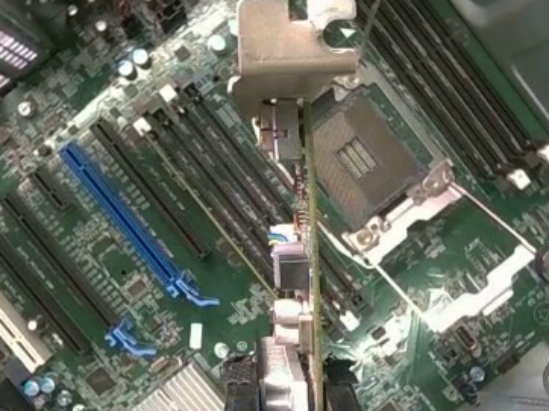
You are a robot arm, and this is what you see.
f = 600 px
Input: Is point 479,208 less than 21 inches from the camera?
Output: yep
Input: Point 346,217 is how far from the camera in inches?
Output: roughly 12.6 inches
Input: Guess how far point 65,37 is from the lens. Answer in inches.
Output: roughly 12.1 inches
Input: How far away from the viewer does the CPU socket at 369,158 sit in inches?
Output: roughly 12.6 inches
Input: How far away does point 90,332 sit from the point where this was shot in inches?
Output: roughly 12.4 inches
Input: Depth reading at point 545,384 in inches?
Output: roughly 12.5 inches
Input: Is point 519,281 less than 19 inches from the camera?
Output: yep
